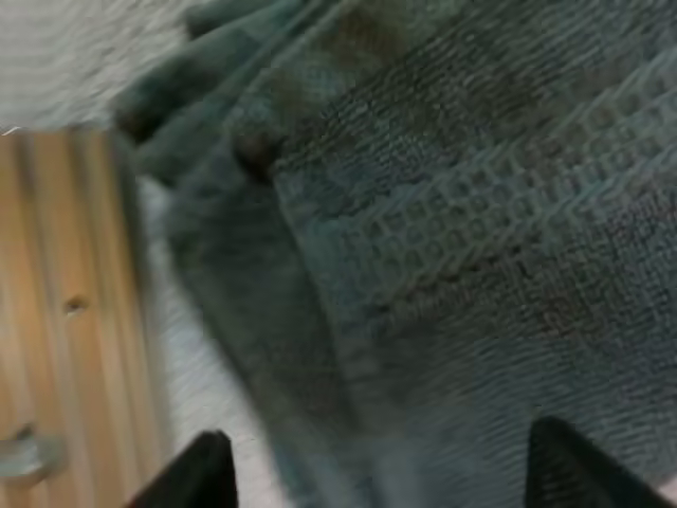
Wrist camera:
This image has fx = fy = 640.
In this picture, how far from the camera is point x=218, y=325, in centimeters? 22.1 centimeters
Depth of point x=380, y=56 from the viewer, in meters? 0.184 meters
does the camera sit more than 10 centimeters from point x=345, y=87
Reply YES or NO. YES
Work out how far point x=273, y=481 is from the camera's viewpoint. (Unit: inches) 9.3 inches
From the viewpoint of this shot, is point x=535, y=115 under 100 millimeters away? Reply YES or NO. NO
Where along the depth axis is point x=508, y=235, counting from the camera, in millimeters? 189 millimeters
